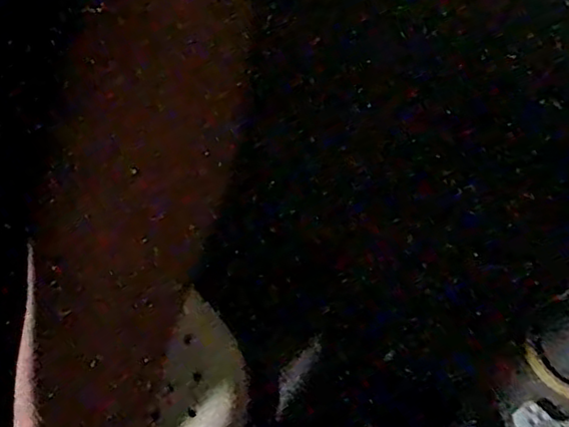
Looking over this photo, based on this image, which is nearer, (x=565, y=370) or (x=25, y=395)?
(x=25, y=395)

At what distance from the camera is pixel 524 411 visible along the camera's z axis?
0.46 m

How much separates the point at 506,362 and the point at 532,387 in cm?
2.4

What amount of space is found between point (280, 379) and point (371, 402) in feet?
0.21

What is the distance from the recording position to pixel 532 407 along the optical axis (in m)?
0.47

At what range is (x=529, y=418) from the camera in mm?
458

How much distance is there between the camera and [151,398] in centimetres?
43.3

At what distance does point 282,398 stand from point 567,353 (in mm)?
208

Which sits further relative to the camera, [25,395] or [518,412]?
[518,412]

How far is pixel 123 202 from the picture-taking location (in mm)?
473

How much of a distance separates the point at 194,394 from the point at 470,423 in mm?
185

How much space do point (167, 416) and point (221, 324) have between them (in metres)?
0.08

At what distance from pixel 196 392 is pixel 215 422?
0.074 feet

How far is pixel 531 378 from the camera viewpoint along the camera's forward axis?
1.613ft

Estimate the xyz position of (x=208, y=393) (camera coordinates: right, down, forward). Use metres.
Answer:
(-0.048, 0.113, 0.436)

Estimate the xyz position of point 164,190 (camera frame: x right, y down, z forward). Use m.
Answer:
(-0.084, -0.016, 0.483)

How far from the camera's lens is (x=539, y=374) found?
49.4 cm

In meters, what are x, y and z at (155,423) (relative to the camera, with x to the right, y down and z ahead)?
(-0.080, 0.130, 0.429)

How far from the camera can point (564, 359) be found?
49.7 centimetres

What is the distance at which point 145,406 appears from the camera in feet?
1.42
